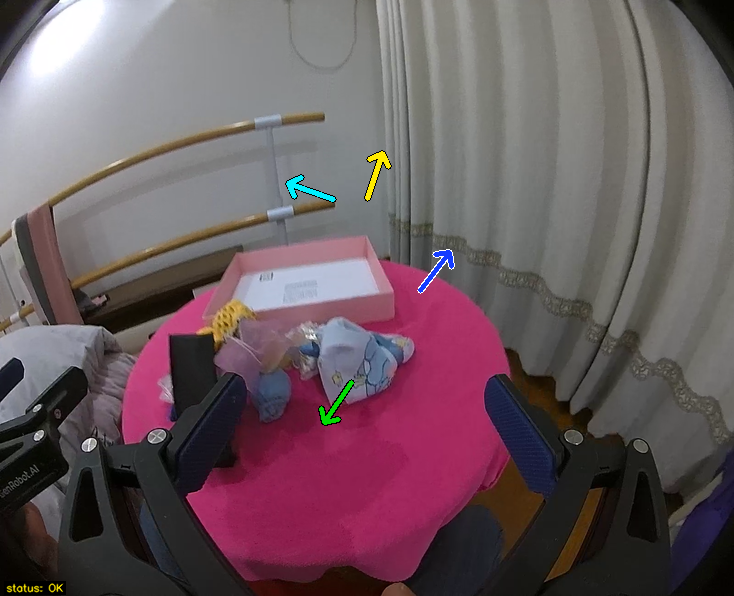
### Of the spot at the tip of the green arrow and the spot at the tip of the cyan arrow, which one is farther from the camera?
The spot at the tip of the cyan arrow

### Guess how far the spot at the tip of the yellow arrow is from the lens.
5.7 ft

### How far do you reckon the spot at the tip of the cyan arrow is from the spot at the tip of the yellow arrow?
2.2 ft

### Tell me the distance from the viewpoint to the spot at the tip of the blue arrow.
4.8 ft

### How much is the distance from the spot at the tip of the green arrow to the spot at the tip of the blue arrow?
4.4 ft

